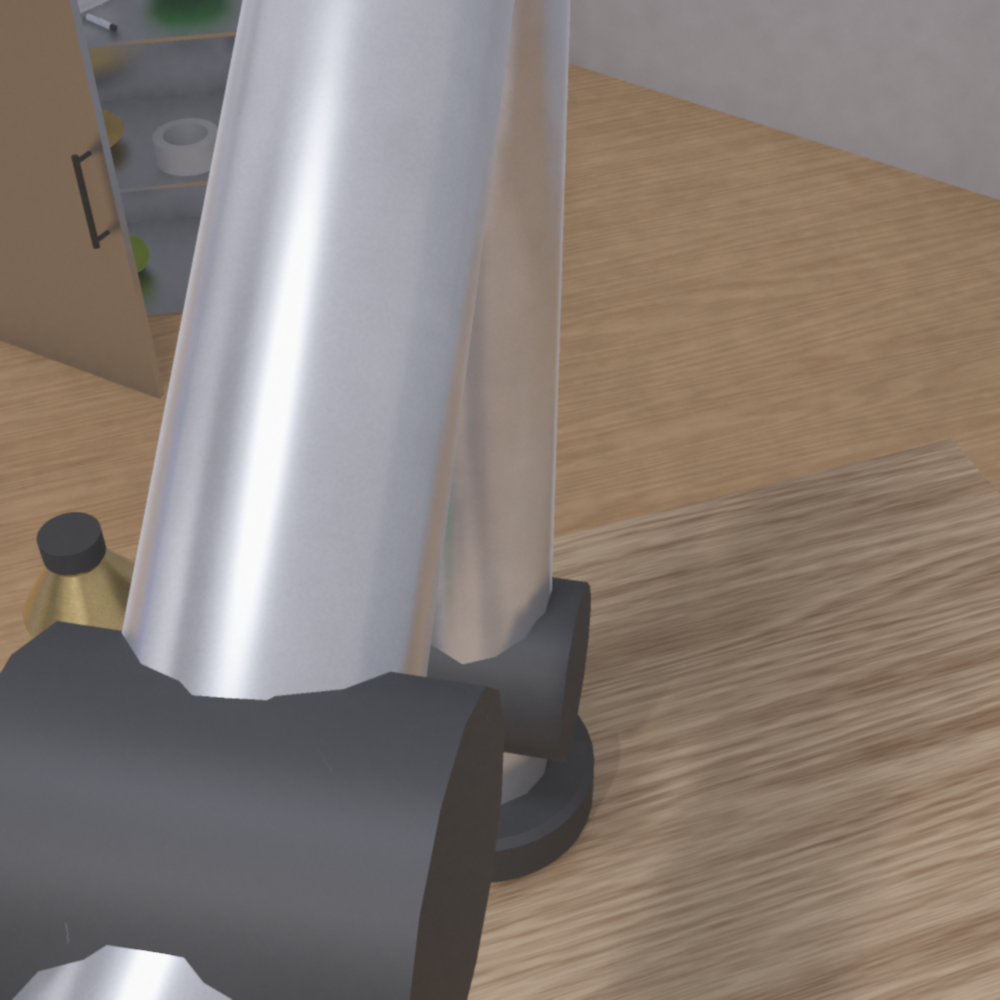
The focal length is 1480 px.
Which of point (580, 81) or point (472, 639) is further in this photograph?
point (580, 81)

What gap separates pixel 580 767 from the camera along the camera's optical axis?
29.20 inches

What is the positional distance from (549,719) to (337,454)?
376 mm

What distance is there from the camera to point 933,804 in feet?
2.504

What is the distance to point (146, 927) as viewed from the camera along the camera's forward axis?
266mm

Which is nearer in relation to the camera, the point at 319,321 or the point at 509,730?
the point at 319,321

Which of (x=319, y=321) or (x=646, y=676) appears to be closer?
(x=319, y=321)

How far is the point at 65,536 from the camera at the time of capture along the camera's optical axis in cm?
70.0

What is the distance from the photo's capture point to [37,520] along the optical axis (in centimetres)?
227.9

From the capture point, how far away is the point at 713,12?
3.050m

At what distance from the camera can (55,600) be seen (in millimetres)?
706

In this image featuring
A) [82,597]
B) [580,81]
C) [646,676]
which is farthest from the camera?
[580,81]

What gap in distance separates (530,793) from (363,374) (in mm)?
460

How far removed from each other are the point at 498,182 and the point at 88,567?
30.1 centimetres

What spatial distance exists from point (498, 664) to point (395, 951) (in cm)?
39.8

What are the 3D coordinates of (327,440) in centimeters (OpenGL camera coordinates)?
(-3.5, 1.2, -29.9)

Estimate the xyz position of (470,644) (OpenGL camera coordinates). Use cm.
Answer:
(-1.3, -6.4, -65.1)

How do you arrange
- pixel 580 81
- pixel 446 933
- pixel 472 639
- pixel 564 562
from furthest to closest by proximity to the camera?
pixel 580 81, pixel 564 562, pixel 472 639, pixel 446 933

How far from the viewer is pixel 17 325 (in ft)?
8.400

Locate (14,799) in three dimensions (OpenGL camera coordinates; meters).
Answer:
(-0.089, -0.055, -0.273)

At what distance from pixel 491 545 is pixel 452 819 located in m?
0.343

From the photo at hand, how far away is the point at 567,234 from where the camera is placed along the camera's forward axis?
283.7cm

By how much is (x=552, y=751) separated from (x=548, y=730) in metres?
0.016
